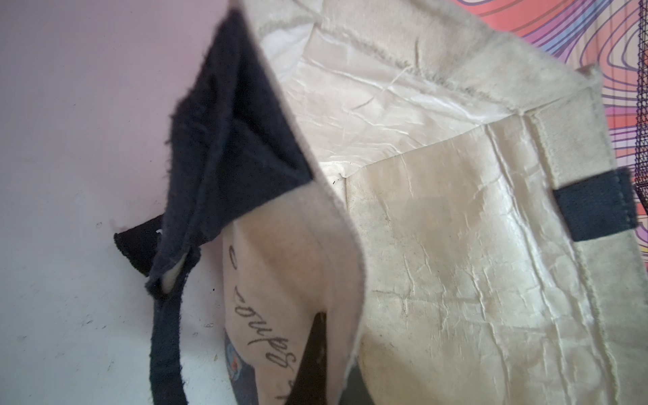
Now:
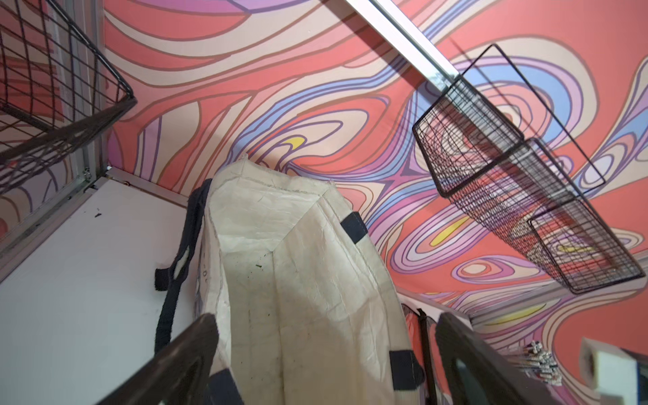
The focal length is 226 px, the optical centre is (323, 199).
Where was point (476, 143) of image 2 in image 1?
out of view
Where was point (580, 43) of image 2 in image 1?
out of view
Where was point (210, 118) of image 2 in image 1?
out of view
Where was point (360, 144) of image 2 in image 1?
[524, 0]
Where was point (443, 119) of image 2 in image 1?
out of view
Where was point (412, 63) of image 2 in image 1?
out of view
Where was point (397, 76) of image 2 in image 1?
out of view
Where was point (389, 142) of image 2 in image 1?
[560, 12]
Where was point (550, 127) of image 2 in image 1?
out of view
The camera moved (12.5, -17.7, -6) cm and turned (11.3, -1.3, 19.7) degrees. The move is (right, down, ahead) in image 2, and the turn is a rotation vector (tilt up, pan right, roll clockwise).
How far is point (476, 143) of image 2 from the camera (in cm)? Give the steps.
Match in image 1: out of view, so can't triangulate
Depth by eye ≈ 41.8 cm
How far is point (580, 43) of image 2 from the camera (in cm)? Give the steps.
Match in image 1: out of view, so can't triangulate
Depth by eye ≈ 31.3 cm
